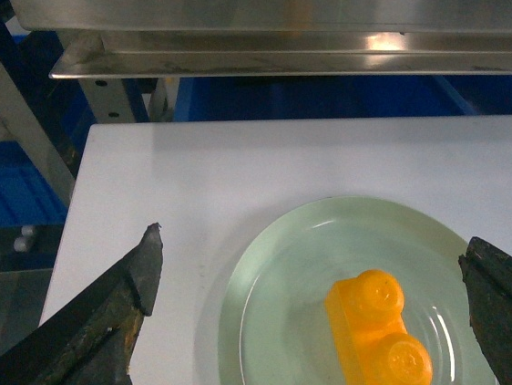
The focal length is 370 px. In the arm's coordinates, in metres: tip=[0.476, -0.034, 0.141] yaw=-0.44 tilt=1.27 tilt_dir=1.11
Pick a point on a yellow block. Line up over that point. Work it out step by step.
Yellow block: at (378, 325)
Where the gripper would land: (280, 381)
Error right in the picture: about 0.045 m
Error up in the picture: about 0.012 m
Picture right, in the arm's axes = (cos(yaw), sin(yaw)) = (cos(-0.44), sin(-0.44)) = (0.905, -0.426)
Picture up, in the arm's axes = (-sin(yaw), cos(yaw)) = (0.426, 0.905)
Move = error right * picture right + error up * picture up = 0.045 * (0.905, -0.426) + 0.012 * (0.426, 0.905) = (0.046, -0.008) m
Target = tip + move = (0.476, -0.034) + (0.046, -0.008) = (0.522, -0.042) m
Length of the move = sqrt(0.046^2 + (-0.008)^2) = 0.047 m
Lined up to begin with (within 0.02 m)? 0.047 >= 0.02, so no
